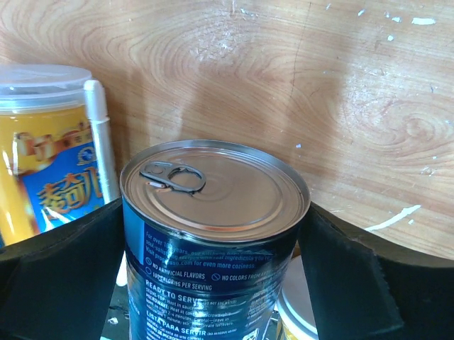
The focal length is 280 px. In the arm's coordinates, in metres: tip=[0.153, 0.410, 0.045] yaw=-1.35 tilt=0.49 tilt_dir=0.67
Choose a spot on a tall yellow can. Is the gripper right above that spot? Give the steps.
Tall yellow can: pixel (50, 177)
Where the gripper would land: (213, 204)
Error right in the image ≈ -0.072 m
Error up in the image ≈ 0.021 m
Image right, in the arm's axes = (cos(yaw), sin(yaw)) = (cos(-1.35), sin(-1.35)) = (0.219, -0.976)
Image up, in the arm's axes = (-sin(yaw), cos(yaw)) = (0.976, 0.219)
Move = error right × image right + error up × image up = -0.072 × (0.219, -0.976) + 0.021 × (0.976, 0.219) = (0.005, 0.075) m
Target = tip + move = (0.153, 0.410) + (0.005, 0.075) = (0.158, 0.485) m
Length of the move = √(0.005² + 0.075²) = 0.075 m
Lined up (within 0.02 m)? 0.075 ≥ 0.02, so no
